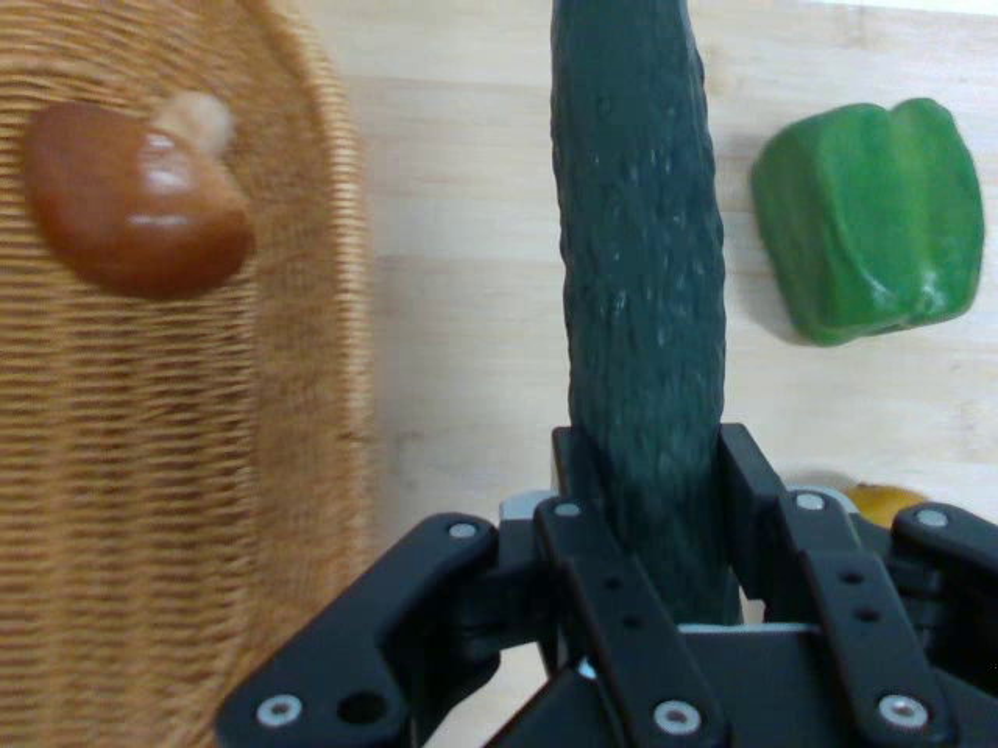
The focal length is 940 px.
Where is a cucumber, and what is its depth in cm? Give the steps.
Pixel: (643, 232)
Opposite edges: (565, 316), (722, 306)
Span in the image = sqrt((722 - 565)^2 + (316 - 306)^2) = 157 px
Real span: about 3.0 cm
Depth = focal length * real span / span in the image = 940 * 3.0 / 157 = 18.0 cm
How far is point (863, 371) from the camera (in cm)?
36.8
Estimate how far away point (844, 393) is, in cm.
36.6
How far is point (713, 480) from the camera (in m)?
0.177
